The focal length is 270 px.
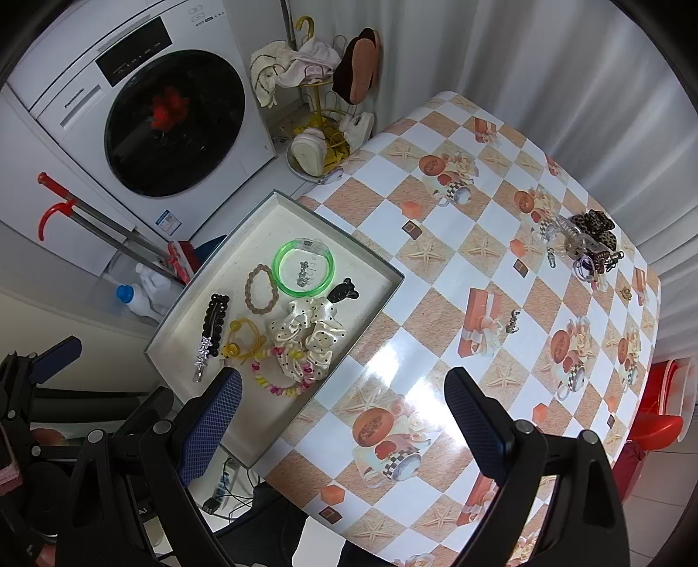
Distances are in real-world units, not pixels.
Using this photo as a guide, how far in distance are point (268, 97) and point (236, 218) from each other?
20.10 inches

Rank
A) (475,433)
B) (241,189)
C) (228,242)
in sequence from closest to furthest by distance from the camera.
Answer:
(475,433)
(228,242)
(241,189)

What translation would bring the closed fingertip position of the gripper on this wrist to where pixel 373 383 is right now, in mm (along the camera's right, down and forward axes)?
(35, 65, 174)

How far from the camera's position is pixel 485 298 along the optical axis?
0.32 meters

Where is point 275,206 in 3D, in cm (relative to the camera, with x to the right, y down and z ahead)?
(-9.6, -13.0, 35.9)

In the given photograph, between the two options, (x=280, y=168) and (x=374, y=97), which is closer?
(x=374, y=97)

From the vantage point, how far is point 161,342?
310 millimetres

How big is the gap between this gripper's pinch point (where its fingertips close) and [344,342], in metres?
0.19

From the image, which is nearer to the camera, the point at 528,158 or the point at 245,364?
the point at 245,364

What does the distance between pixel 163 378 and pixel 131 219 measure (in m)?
0.72

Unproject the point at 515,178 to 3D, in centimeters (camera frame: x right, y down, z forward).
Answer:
(31.4, -21.6, 37.8)

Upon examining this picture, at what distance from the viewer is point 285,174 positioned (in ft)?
3.49

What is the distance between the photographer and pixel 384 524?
9.83 inches

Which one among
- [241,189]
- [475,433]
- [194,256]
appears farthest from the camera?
[241,189]

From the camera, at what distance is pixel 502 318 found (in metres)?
0.32

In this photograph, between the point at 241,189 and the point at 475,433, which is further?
the point at 241,189

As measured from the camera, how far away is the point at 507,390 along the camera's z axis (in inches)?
11.41

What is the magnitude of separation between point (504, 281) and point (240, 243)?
14.71 inches

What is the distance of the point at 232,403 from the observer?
0.10 meters

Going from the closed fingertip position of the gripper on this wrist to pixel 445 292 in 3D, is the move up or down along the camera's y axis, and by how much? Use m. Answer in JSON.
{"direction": "up", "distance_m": 0.042}

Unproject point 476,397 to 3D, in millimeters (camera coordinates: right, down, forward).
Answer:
(50, 38, 87)

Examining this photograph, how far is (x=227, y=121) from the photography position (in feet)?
2.33

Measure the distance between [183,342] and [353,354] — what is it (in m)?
0.23

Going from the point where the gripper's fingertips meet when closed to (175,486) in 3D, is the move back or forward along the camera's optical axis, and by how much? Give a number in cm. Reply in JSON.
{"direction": "back", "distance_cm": 8.3}

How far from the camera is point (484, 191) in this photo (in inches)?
14.53

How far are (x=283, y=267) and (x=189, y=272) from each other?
60.9cm

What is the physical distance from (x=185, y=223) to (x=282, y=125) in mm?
716
